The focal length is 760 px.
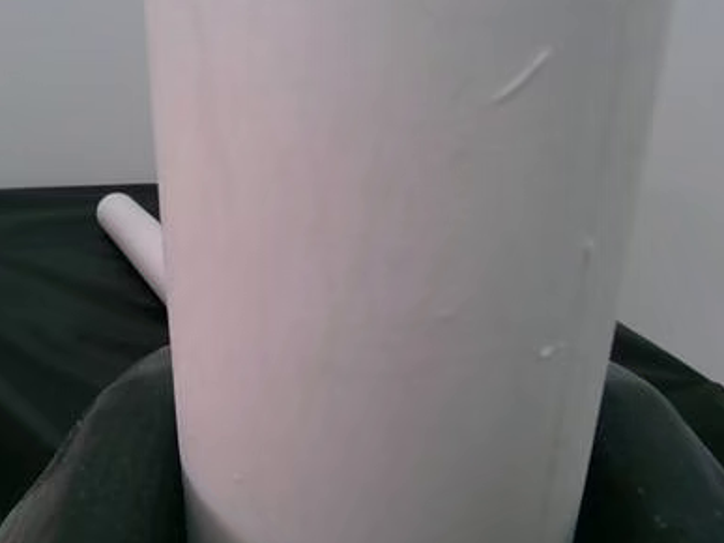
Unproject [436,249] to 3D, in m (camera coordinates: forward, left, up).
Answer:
(0.053, -0.005, 0.001)

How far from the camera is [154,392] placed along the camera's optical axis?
7.0 cm

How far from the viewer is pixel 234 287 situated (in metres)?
0.06

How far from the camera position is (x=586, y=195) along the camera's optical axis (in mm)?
56

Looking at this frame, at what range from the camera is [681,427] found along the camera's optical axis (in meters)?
0.07

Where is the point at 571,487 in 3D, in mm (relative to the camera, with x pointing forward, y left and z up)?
(62, -17, -17)

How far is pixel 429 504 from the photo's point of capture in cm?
5.7

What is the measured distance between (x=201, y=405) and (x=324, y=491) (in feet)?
0.04

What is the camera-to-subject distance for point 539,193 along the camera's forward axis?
0.05 meters

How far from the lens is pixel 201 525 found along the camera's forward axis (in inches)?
2.46

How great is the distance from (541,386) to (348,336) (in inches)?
0.59

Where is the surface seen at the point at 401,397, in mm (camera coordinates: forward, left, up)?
(54, -3, -9)

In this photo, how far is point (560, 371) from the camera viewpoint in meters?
0.06

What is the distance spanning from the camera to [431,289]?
0.05 metres

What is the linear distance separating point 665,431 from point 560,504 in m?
0.01

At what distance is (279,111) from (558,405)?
0.03 m
